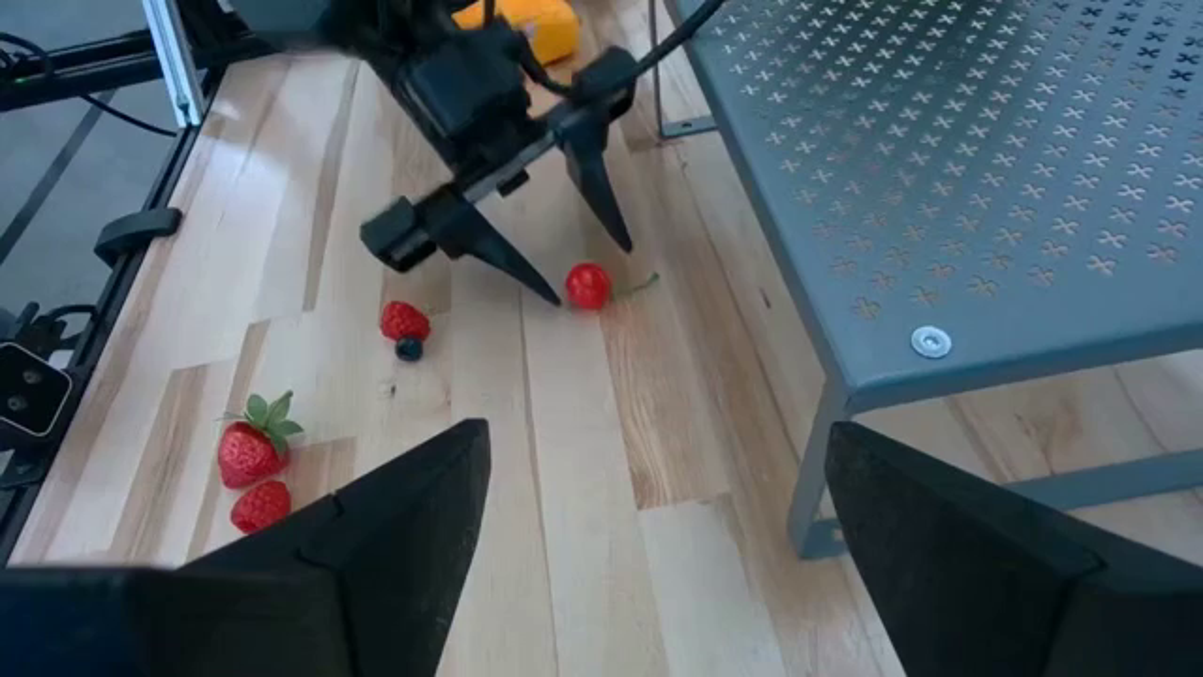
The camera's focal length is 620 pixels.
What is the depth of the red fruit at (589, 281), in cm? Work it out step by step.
Real size ≈ 2.6 cm
Edge pixels: (589, 262), (589, 309)
Apparent size = 309 - 262 = 47 px
Distance from the camera = focal length × real size / apparent size = 620 × 2.6 / 47 = 34.3 cm
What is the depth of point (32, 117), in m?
0.605
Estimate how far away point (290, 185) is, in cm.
47.0
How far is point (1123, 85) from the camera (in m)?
0.198
